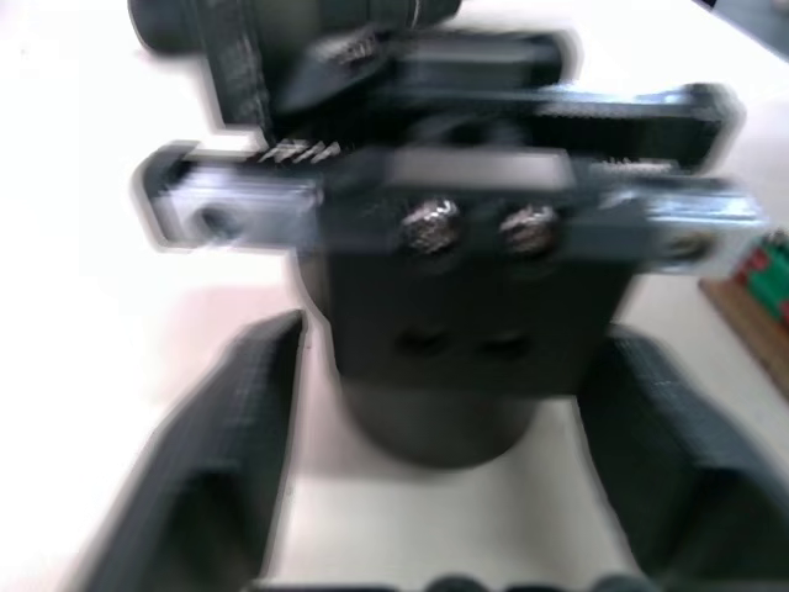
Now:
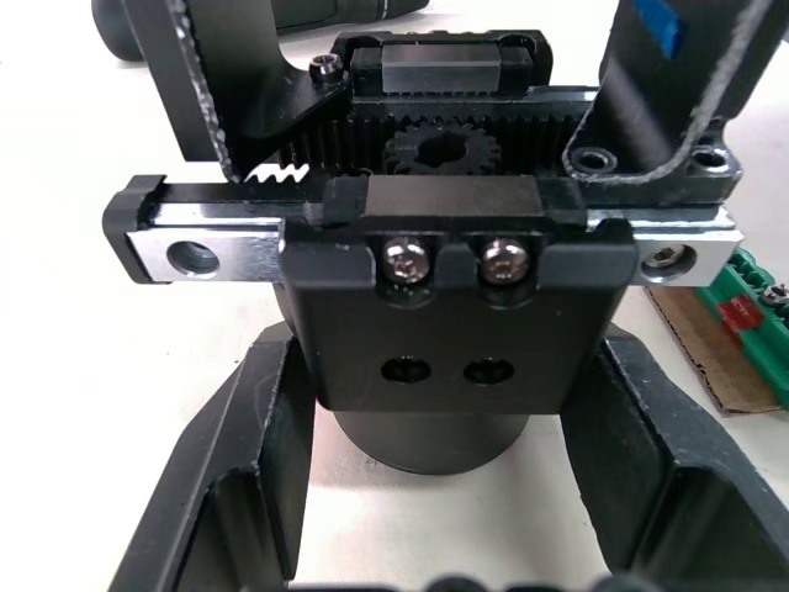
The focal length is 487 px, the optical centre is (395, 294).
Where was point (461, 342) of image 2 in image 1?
moved
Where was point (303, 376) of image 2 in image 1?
on the gripper
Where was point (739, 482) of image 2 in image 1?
on the gripper
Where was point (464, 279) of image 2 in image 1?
moved
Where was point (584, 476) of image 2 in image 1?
on the gripper
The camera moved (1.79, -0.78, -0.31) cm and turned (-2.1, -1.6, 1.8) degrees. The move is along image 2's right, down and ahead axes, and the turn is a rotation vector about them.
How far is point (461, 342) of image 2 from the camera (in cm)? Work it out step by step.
In image 1: it moved, so can't triangulate
Depth by eye: about 6.2 cm
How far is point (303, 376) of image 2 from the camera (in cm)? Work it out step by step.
In image 1: it moves with the camera, so can't triangulate
Depth by eye: about 8.1 cm
